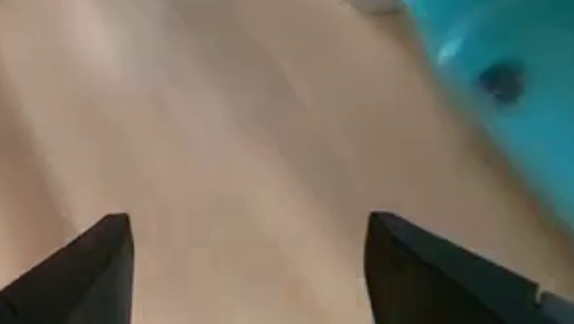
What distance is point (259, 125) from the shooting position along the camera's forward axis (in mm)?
308

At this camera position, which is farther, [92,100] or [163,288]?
[92,100]

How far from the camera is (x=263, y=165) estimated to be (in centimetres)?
30.1

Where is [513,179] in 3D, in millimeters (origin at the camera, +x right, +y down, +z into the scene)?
(96, 7, 282)

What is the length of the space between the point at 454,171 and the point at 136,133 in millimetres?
155

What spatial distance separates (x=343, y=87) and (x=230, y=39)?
67mm

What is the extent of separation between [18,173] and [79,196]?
4.1 centimetres

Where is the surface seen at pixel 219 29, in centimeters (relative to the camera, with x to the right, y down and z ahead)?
(-3.7, -7.2, 33.0)

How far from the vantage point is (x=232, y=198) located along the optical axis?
297mm

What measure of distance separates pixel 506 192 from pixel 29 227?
0.228 metres

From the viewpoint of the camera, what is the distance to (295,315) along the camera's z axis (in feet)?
0.903

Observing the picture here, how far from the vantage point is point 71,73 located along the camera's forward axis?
335mm

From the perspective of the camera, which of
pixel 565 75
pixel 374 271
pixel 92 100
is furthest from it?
pixel 92 100

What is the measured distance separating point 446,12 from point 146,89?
154 millimetres

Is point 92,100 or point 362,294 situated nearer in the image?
point 362,294

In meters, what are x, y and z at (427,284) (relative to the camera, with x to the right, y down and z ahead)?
(0.018, 0.016, 0.086)

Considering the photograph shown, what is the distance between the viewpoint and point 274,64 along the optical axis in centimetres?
31.8

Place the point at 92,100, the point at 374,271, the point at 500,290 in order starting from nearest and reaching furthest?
1. the point at 500,290
2. the point at 374,271
3. the point at 92,100

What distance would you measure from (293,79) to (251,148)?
42mm

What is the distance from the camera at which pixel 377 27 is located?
1.038ft

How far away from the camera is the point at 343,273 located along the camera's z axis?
10.96 inches

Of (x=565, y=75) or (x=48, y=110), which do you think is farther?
(x=48, y=110)

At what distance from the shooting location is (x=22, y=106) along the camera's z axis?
1.092 feet
